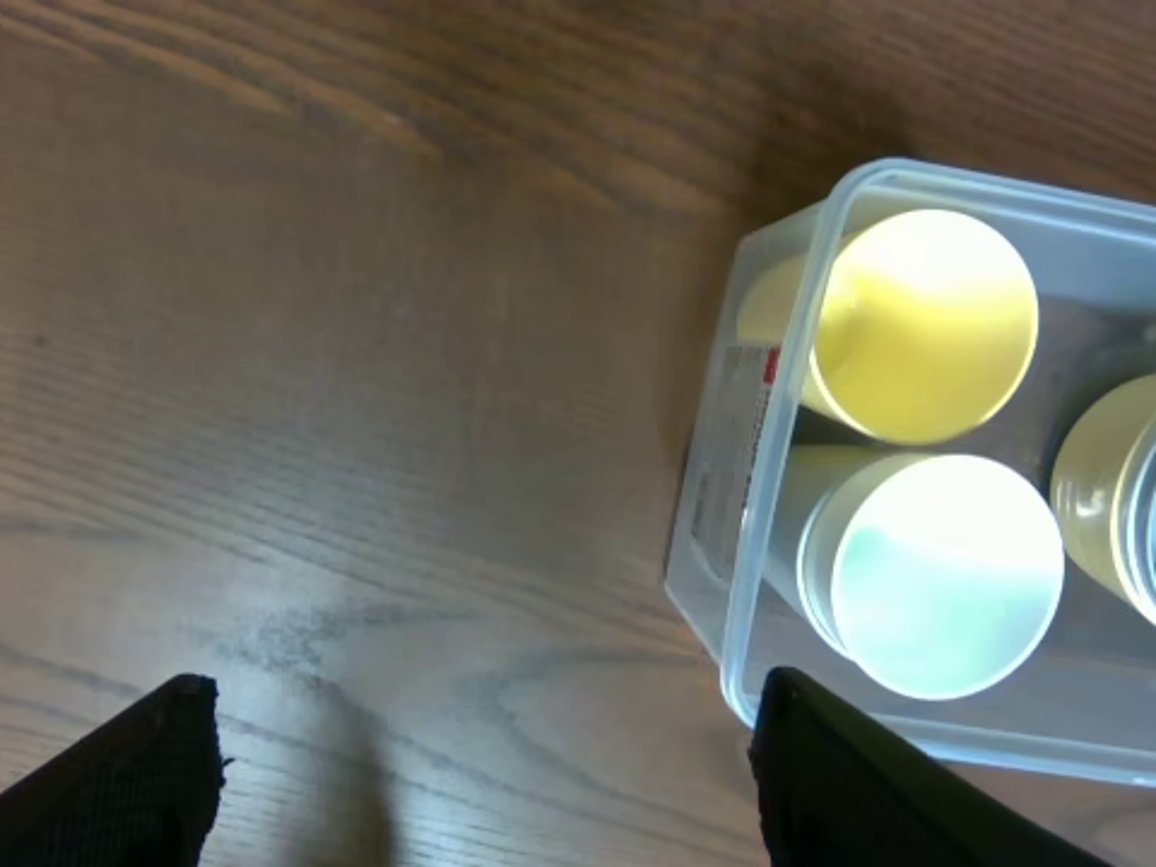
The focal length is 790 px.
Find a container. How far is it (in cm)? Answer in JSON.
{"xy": [1116, 709], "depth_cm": 37.5}
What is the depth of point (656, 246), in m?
0.328
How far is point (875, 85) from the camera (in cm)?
32.6
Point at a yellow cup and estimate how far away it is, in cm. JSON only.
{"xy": [928, 323], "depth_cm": 28.9}
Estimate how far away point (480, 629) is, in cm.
34.3
